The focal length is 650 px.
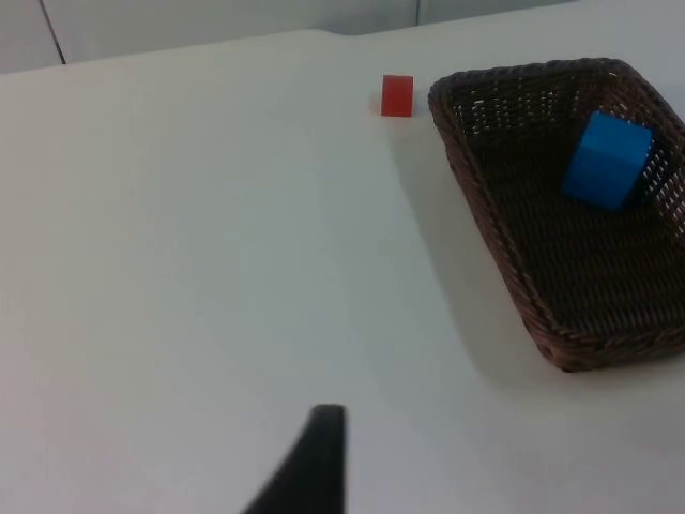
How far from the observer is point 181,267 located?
51.7 cm

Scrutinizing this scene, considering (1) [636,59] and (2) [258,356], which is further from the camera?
(1) [636,59]

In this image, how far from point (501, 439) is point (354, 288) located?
15.4 cm

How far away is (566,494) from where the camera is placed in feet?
1.312

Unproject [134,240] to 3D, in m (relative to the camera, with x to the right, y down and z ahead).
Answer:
(-0.173, -0.023, 0.535)

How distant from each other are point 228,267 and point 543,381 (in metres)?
0.249

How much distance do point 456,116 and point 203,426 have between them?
0.335 metres

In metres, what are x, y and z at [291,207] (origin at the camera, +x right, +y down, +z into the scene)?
(-0.047, -0.053, 0.560)

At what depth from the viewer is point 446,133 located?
51.5 centimetres

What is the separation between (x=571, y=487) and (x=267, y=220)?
305 millimetres

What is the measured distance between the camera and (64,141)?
616 millimetres

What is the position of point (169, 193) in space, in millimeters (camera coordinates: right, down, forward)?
(-154, -66, 571)

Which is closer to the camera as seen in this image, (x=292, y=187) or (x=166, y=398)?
(x=166, y=398)

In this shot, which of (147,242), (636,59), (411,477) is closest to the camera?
(411,477)

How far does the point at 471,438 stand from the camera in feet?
1.388

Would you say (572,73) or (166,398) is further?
(572,73)

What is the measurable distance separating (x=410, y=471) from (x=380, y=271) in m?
0.162

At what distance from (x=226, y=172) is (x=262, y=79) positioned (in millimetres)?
146

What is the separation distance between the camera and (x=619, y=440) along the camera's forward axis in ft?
1.385

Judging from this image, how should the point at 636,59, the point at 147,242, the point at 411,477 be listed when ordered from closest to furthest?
the point at 411,477 → the point at 147,242 → the point at 636,59

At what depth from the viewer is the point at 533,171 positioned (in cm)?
57.3

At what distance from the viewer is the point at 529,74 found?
573 mm

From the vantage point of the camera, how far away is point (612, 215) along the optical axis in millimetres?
539
